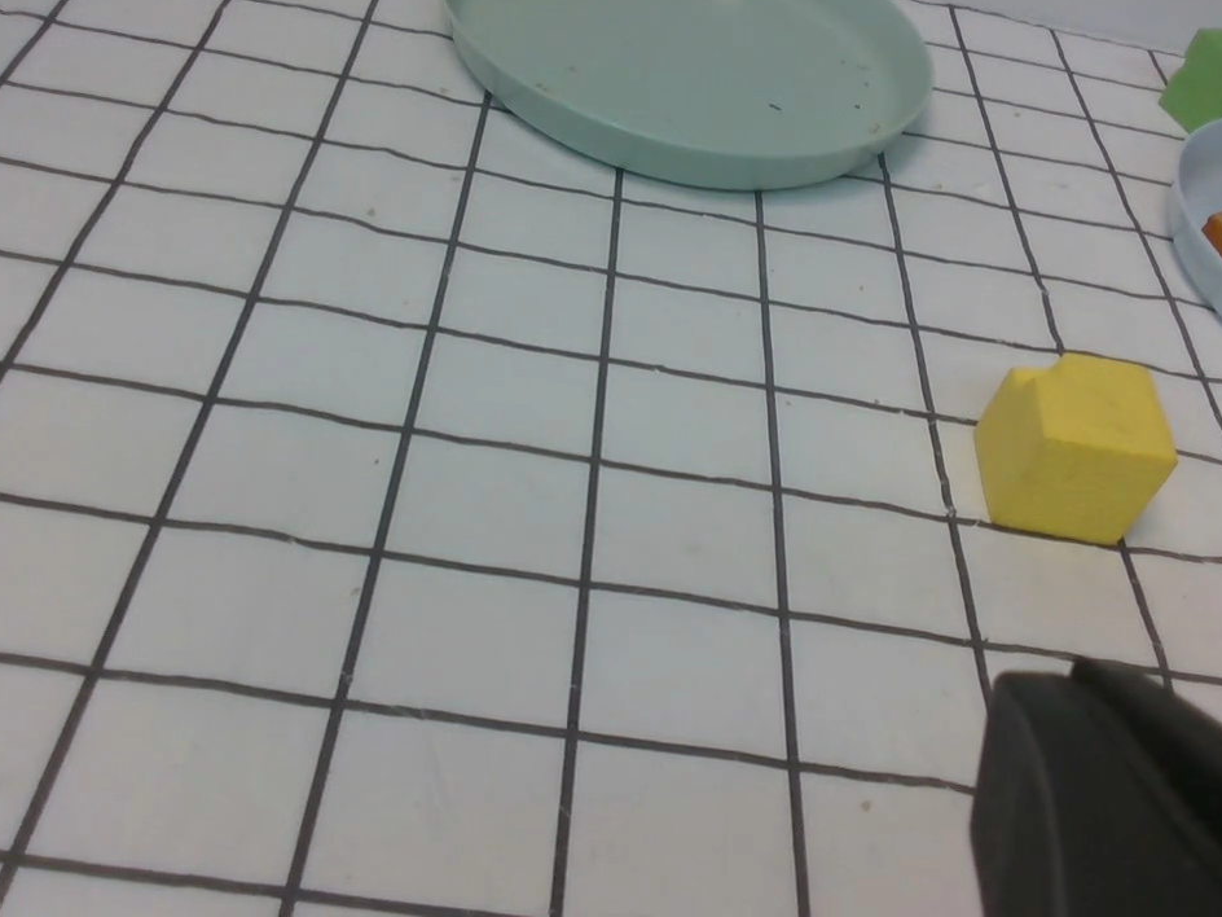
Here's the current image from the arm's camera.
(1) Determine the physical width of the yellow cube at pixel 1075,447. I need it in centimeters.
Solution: 5.0
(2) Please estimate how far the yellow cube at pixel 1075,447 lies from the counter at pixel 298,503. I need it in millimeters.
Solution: 183
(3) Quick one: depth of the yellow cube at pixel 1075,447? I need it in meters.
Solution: 0.282
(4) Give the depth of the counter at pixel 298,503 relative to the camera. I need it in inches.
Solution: 10.4
